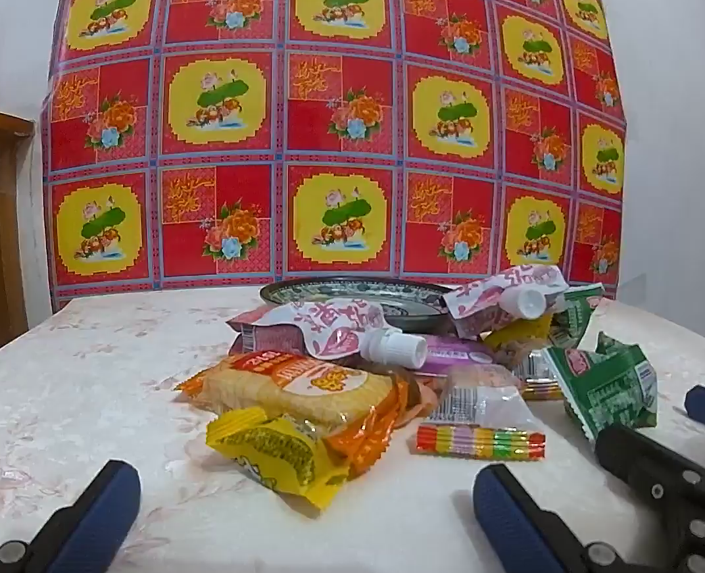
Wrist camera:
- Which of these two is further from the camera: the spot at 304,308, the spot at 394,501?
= spot at 304,308
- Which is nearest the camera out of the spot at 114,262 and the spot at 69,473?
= spot at 69,473
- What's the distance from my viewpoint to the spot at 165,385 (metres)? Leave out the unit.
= 0.179
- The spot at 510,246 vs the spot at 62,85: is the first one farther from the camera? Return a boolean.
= True
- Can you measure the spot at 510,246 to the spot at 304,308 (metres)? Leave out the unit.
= 0.438
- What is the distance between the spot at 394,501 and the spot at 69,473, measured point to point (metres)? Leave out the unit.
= 0.111
